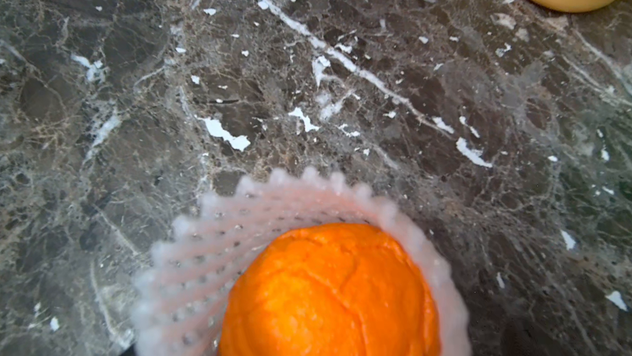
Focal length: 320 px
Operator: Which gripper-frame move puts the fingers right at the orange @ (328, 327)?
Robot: Left 4 mm / up 16 mm / back 10 mm.
